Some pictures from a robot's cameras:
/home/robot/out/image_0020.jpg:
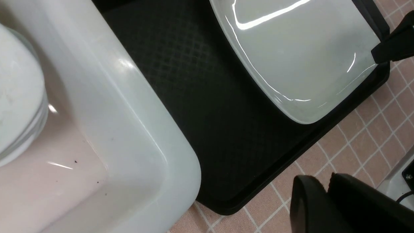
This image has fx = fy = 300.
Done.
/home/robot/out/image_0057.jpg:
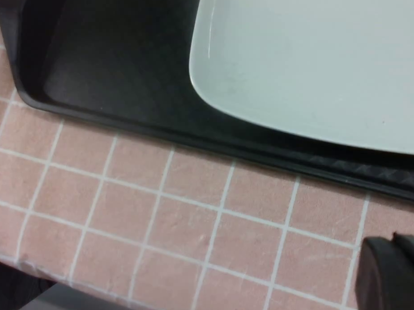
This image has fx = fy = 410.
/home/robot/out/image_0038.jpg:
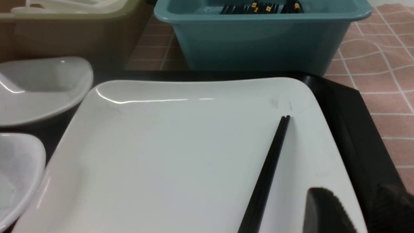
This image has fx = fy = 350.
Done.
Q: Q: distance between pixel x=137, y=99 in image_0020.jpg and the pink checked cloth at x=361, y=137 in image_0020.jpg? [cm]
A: Somewhere around 39.1 centimeters.
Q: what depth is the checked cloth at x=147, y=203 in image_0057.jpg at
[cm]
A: Around 31.4 centimeters.
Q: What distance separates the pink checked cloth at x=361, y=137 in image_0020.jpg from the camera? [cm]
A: About 45.5 centimeters.
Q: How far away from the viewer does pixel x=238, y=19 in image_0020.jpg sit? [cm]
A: 40.7 centimeters.
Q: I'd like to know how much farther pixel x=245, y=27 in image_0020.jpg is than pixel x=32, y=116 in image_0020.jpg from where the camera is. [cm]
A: Pixel x=245, y=27 in image_0020.jpg sits 17.5 centimeters further back.
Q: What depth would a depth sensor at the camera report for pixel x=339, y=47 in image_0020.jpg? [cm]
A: The camera is 47.4 centimeters from pixel x=339, y=47 in image_0020.jpg.
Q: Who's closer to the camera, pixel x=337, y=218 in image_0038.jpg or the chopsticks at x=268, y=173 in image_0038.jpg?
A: The nearer one is pixel x=337, y=218 in image_0038.jpg.
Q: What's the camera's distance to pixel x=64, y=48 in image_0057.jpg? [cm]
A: Close to 35.0 centimeters.
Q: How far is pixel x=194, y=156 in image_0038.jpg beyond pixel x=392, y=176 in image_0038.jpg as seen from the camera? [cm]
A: My estimate is 6.5 centimeters.
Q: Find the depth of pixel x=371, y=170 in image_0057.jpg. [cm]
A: It's roughly 27.4 centimeters from the lens.
